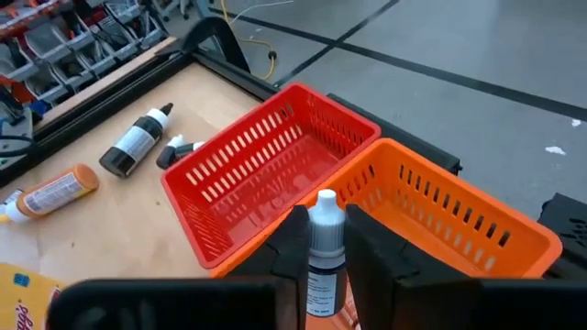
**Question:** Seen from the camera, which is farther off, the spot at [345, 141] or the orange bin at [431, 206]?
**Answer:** The spot at [345, 141] lies farther out.

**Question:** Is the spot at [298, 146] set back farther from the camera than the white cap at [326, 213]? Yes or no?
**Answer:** yes

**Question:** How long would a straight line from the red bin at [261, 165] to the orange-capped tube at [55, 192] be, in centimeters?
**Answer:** I'd say 25.2 cm.

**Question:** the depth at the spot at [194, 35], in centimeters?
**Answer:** 49.9 cm, roughly.

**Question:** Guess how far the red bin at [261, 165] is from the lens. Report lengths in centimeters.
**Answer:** Depth: 29.6 cm.

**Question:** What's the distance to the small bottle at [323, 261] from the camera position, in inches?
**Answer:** Roughly 3.8 in.

